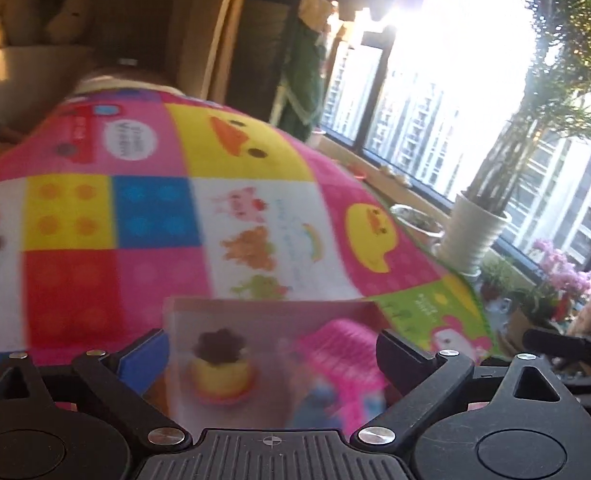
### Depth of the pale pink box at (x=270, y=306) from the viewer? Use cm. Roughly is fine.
approximately 29cm

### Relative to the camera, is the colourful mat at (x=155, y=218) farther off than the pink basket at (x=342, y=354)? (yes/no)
yes

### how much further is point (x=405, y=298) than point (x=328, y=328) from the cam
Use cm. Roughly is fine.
approximately 21cm

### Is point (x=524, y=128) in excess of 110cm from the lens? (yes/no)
yes

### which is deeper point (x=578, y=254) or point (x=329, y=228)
point (x=578, y=254)

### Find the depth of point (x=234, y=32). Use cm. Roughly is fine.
approximately 73cm

